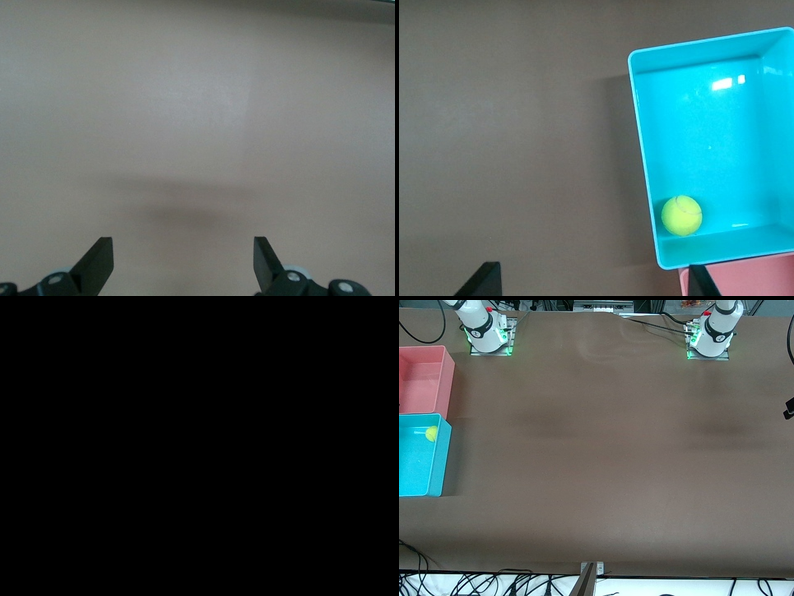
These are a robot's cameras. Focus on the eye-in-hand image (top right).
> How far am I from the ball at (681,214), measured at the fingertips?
I'd put it at 36.2 cm.
